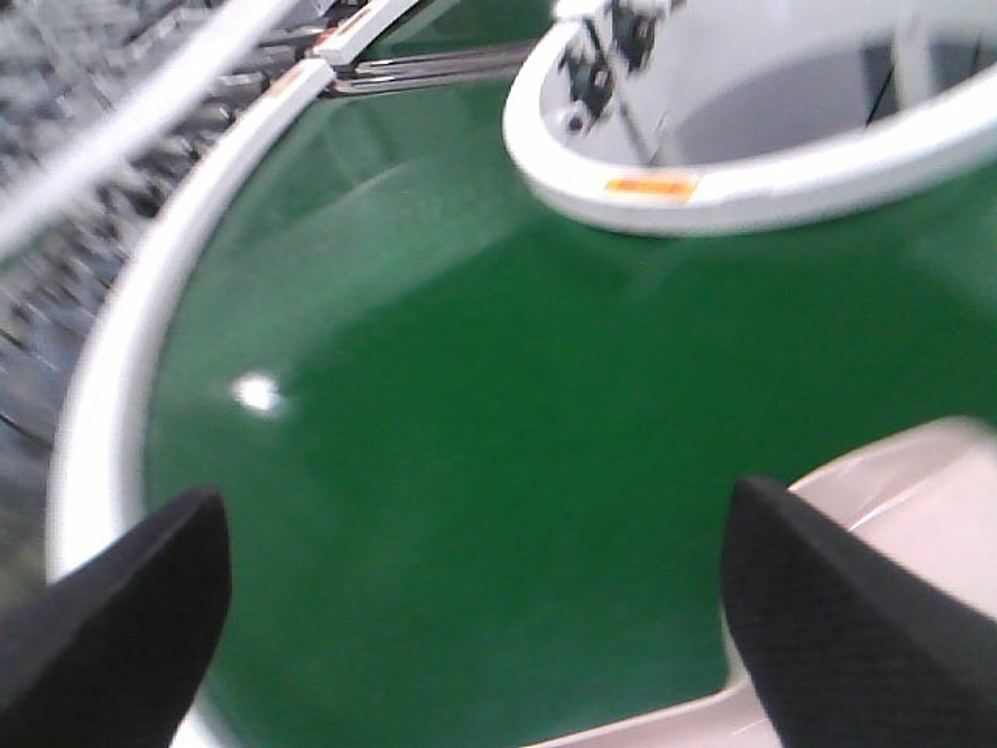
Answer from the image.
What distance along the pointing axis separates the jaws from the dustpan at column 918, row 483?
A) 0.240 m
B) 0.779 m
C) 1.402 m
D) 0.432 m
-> A) 0.240 m
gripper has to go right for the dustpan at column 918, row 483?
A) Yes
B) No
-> A) Yes
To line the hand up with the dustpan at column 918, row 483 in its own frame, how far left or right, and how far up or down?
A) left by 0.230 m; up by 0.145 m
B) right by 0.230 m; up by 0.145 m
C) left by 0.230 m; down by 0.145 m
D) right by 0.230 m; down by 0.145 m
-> D) right by 0.230 m; down by 0.145 m
